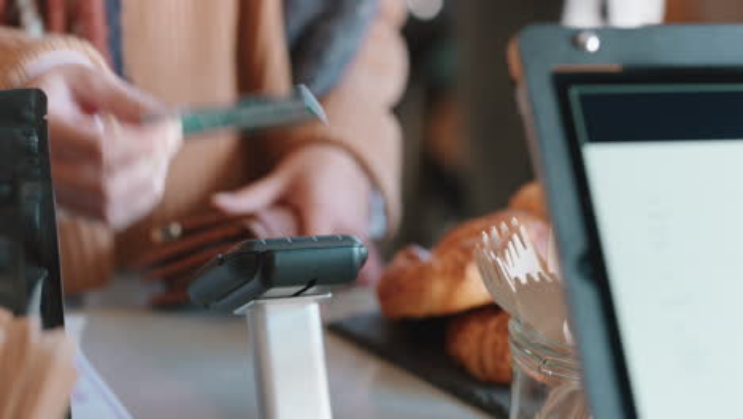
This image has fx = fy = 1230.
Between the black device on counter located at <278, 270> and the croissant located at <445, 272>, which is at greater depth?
That would be the croissant.
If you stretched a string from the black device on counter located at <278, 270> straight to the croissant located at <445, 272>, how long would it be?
Roughly 210 mm in a straight line.
